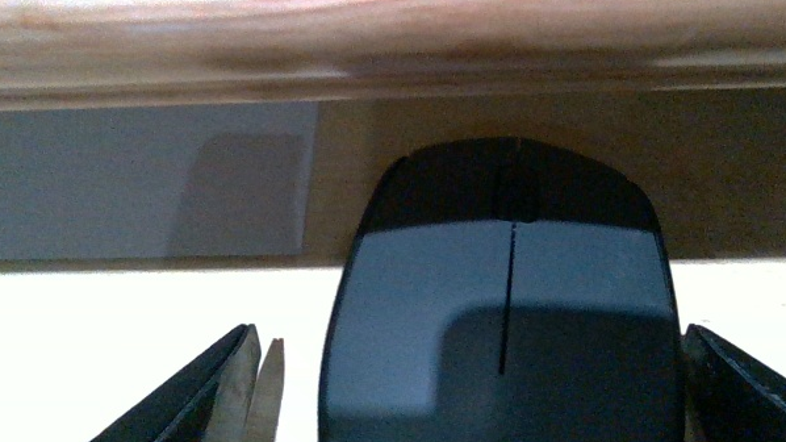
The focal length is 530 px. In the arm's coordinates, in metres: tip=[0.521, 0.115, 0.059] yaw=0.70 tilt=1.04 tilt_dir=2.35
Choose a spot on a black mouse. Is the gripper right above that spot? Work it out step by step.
Black mouse: pixel (501, 337)
Spot straight below the gripper: (456, 340)
Gap right in the picture ~ 0.008 m
Gap up in the picture ~ -0.004 m
Picture right, in the arm's axes = (cos(yaw), sin(yaw)) = (cos(0.70), sin(0.70)) = (0.765, 0.644)
Picture up, in the arm's axes = (-sin(yaw), cos(yaw)) = (-0.644, 0.765)
Move = gap right * picture right + gap up * picture up = 0.008 * (0.765, 0.644) + (-0.004) * (-0.644, 0.765) = (0.009, 0.002) m
Target = tip + move = (0.521, 0.115) + (0.009, 0.002) = (0.530, 0.117) m
Length of the move = sqrt(0.009**2 + 0.002**2) = 0.009 m
Lined up (within 0.02 m)? 0.009 < 0.02, so yes
